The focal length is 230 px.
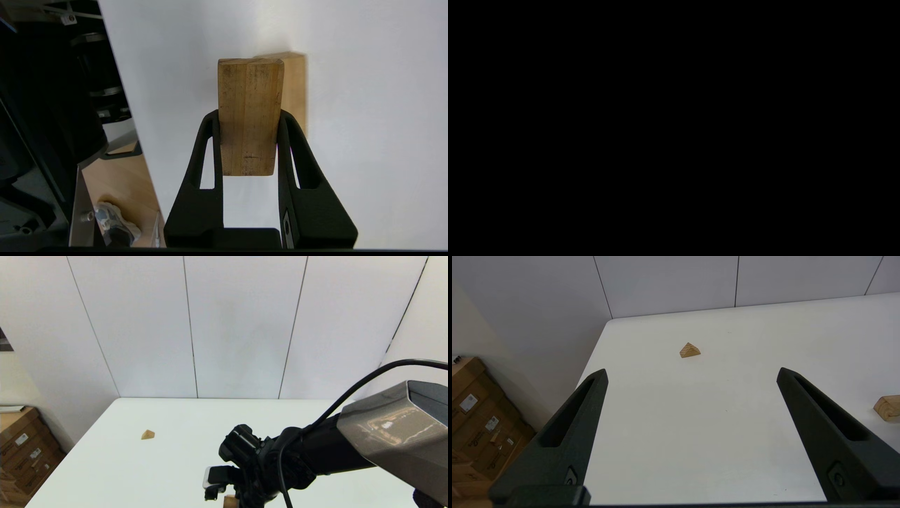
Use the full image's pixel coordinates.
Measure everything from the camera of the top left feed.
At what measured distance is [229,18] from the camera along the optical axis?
0.176 m

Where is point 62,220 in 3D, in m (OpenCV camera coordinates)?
(-0.148, 0.085, 0.204)

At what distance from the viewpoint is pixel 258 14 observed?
0.177 m

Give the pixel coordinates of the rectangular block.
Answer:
(250, 88)

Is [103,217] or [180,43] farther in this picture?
[103,217]

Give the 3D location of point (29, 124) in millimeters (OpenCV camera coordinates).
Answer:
(-160, -2, 184)

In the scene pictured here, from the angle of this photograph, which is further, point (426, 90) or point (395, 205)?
point (395, 205)

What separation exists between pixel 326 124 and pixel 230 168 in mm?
134

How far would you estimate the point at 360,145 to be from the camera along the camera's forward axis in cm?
23.5

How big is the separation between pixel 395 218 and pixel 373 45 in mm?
216

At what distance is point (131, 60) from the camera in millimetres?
178

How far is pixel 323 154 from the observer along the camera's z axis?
0.232 metres

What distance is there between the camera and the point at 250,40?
0.184 metres

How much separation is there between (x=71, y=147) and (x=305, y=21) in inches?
9.98

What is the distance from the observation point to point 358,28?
19.2 centimetres

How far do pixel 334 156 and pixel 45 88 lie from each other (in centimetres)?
29.3

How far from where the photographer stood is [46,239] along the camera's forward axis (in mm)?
207
